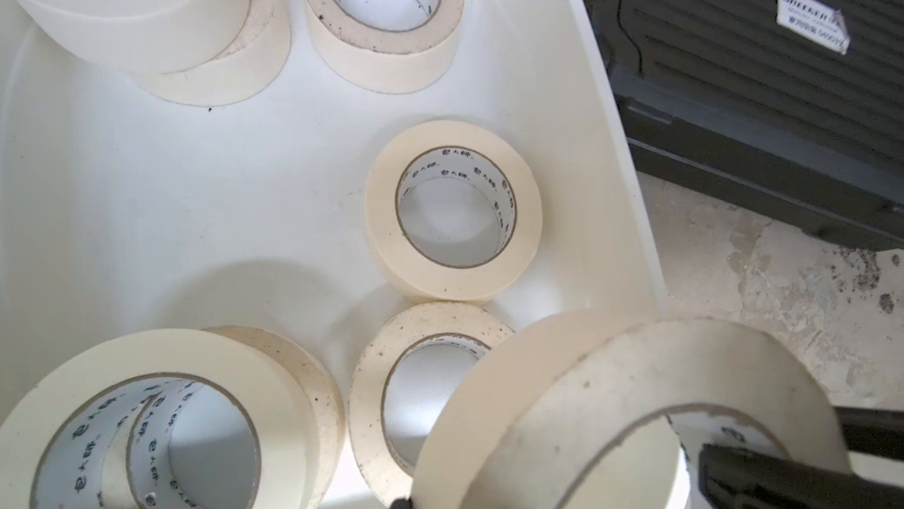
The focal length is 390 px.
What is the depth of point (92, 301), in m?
0.224
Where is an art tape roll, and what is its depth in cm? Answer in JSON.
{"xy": [382, 3], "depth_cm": 31.7}
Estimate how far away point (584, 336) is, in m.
0.084
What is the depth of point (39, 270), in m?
0.200
